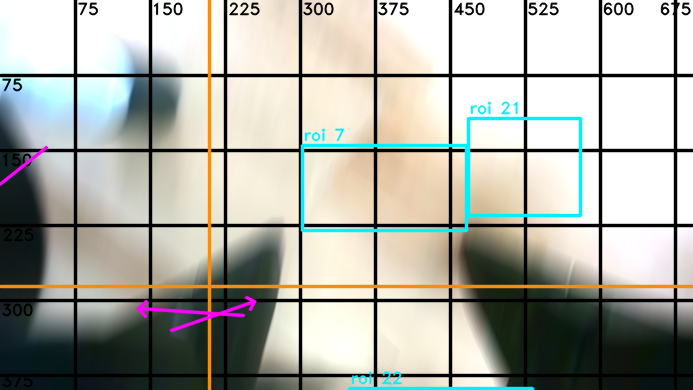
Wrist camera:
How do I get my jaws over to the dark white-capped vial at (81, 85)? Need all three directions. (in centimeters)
6.2 cm left, 5.1 cm up and 2.5 cm back
